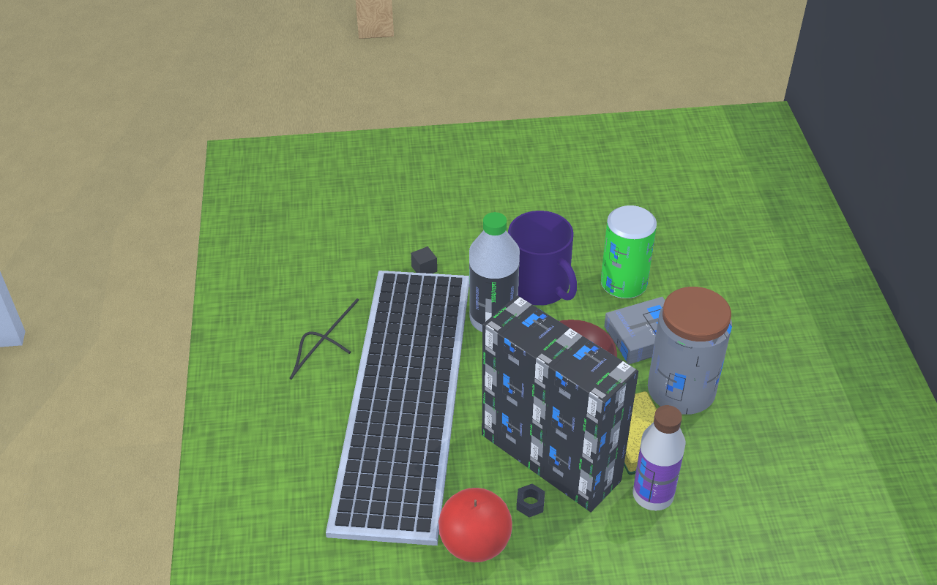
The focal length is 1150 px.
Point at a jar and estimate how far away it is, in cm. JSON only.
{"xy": [689, 349], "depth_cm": 137.2}
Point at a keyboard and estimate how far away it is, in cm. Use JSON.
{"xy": [402, 412], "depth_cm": 145.2}
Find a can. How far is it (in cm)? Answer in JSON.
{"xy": [628, 251], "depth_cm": 154.1}
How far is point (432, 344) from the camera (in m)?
1.530
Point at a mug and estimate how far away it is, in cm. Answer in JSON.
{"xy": [545, 269], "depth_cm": 155.3}
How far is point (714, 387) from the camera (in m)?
1.442
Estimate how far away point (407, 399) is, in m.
1.465
